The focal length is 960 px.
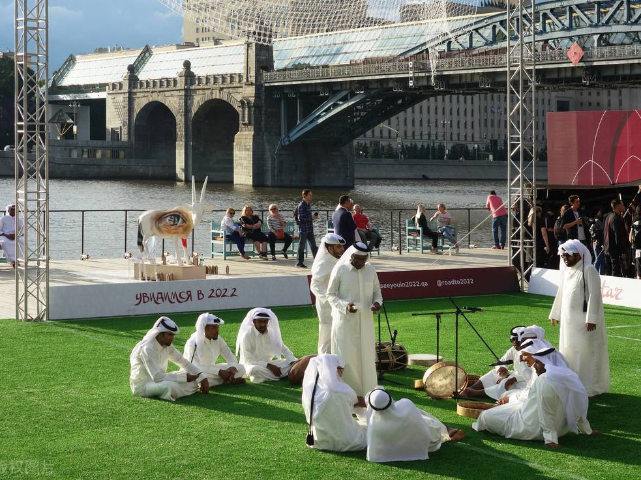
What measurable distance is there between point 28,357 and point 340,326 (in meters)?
4.81

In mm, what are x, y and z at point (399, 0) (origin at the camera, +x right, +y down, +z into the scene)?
(5958, -18119, 72293)

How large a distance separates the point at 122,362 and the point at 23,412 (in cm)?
269

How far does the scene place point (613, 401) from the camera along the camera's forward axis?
407 inches

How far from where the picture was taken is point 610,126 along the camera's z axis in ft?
85.7

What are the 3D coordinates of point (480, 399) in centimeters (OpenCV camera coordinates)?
(173, 173, 1034)

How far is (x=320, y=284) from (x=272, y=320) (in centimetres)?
76

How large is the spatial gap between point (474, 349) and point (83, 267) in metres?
11.7

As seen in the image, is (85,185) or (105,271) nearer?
(105,271)

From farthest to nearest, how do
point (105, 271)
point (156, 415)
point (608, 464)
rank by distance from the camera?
point (105, 271) → point (156, 415) → point (608, 464)

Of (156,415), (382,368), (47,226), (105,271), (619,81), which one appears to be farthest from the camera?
(619,81)

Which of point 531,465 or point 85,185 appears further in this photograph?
point 85,185

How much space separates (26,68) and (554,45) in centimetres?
6317

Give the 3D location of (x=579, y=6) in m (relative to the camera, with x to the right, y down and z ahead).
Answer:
(19.23, -17.34, 71.06)

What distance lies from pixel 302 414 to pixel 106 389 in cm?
246

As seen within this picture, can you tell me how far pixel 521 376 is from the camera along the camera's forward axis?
10.0 m

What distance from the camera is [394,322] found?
619 inches

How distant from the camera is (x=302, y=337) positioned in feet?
47.3

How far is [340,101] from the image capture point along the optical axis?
244 feet

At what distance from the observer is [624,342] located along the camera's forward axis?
45.5ft

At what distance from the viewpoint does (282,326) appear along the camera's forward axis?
15346 mm

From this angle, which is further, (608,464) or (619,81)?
(619,81)

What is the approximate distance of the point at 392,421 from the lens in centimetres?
812
